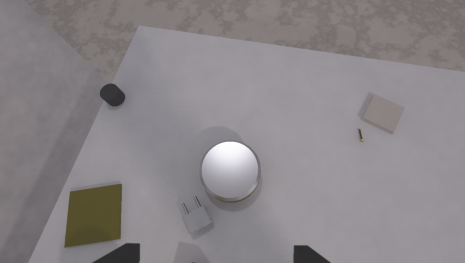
Robot: what's my move to the tile at x=383, y=113 in my own frame, on all axes?
Answer: 238 mm right, 79 mm up and 257 mm forward to reach the tile at x=383, y=113.
fingertips to the surface at x=404, y=78, full move in tool frame pls
Answer: Looks like 291 mm right, 139 mm up and 285 mm forward.
Would a 440 mm advance of the TCP along its approach vector fall short of the tile at x=94, y=215?
Answer: no
What's the distance from my viewpoint to the cylinder at x=112, y=95?
Answer: Roughly 386 mm.
Find the gripper displacement, left-right and up-down in the camera view, that aligns it with the cylinder at x=112, y=95.
Answer: Slide 191 mm left and 111 mm up.
how much to nudge the hand left or right for the tile at x=94, y=215
Answer: Probably 193 mm left.
pointing at the bolt: required horizontal and vertical move
Answer: I'd say 201 mm right and 45 mm up.
